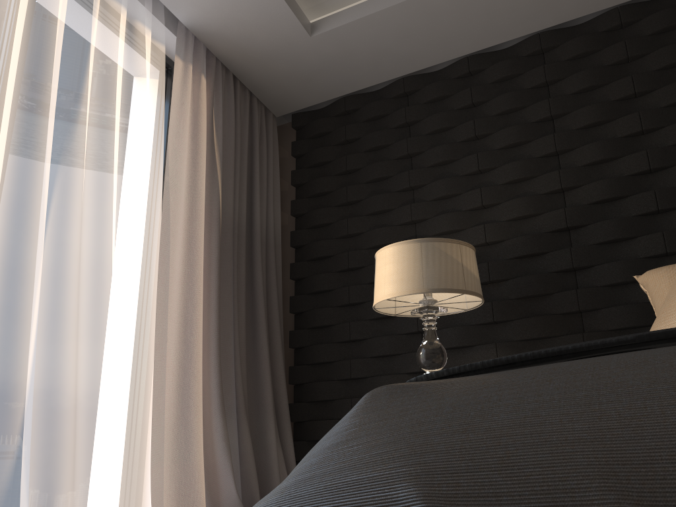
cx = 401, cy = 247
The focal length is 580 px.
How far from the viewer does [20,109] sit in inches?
79.0

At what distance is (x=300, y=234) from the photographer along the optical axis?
3445 millimetres

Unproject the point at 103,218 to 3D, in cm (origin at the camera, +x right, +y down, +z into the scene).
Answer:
(-115, -11, 225)

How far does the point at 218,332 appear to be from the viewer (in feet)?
8.71

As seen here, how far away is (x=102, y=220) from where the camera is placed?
2.25m

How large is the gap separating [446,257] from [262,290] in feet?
4.11

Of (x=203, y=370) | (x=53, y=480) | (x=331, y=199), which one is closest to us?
(x=53, y=480)

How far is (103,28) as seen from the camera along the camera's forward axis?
242 centimetres

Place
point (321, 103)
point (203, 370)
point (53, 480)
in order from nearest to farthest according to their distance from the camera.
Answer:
point (53, 480), point (203, 370), point (321, 103)

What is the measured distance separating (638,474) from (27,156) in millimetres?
2152

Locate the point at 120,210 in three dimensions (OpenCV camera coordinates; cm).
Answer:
(-117, -16, 241)

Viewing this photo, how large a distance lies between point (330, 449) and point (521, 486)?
0.80ft

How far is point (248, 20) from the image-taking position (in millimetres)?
2887

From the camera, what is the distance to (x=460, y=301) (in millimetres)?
2599

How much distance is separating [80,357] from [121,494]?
0.56 meters

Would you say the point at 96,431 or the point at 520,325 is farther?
the point at 520,325

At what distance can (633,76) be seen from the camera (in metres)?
2.78

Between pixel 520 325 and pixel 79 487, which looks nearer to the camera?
pixel 79 487

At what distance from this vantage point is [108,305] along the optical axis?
7.22 feet

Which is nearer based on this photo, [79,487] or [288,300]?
[79,487]

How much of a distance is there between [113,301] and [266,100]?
1.76 meters

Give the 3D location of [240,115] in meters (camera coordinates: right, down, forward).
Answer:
(-0.92, -0.75, 3.30)

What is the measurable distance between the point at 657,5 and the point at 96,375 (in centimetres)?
299
